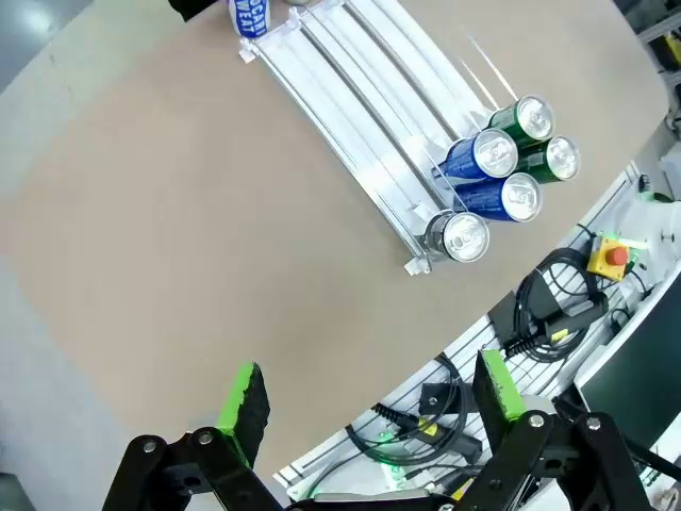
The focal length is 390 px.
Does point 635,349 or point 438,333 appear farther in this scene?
point 635,349

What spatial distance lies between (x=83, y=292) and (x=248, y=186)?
285mm

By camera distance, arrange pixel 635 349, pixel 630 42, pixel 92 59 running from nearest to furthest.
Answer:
1. pixel 92 59
2. pixel 630 42
3. pixel 635 349

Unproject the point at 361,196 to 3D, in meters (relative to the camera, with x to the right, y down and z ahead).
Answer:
(0.027, -0.083, 0.494)

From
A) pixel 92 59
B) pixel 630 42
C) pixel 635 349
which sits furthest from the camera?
pixel 635 349

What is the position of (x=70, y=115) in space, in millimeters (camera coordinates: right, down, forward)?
(-396, -213, 441)

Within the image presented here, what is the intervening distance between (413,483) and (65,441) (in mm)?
1046

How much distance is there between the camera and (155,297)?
0.477 meters

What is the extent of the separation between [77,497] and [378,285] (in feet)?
4.311

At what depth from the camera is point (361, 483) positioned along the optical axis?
0.606 m

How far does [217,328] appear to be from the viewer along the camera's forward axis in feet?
1.604

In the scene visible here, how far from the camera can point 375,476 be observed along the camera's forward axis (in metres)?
0.623

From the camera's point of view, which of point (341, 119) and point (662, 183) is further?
point (662, 183)

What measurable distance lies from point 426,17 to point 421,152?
218mm

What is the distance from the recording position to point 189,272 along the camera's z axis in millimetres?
479

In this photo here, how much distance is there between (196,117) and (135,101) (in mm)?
98

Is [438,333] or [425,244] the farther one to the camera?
[438,333]

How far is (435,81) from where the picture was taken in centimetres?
48.7

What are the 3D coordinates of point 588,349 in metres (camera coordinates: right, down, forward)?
(0.555, 0.198, 0.720)

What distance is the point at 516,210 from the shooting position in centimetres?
37.1

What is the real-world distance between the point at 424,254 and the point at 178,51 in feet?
1.452

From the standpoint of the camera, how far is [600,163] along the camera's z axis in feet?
1.753

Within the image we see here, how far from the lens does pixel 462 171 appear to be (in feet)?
1.322
